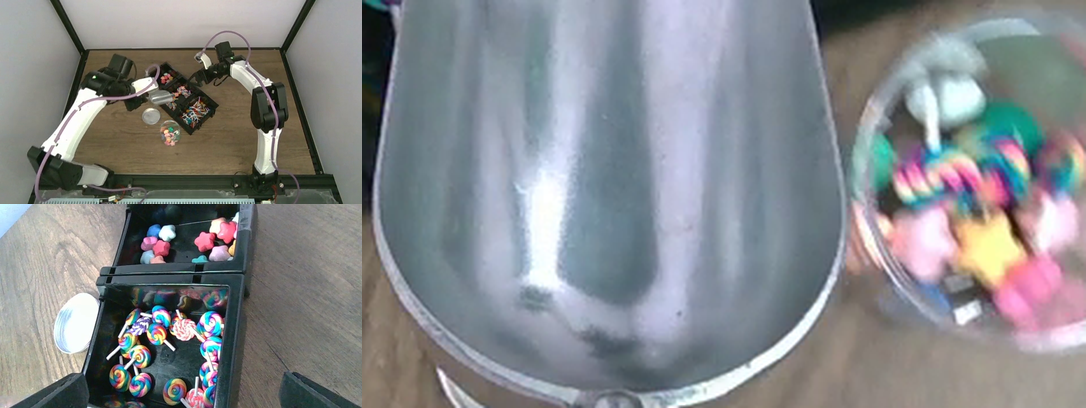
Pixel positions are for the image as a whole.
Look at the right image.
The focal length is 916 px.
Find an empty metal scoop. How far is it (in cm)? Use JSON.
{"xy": [605, 127], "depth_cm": 11.7}
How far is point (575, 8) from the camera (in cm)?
12.2
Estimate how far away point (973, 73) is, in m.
0.30
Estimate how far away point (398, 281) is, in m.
0.10
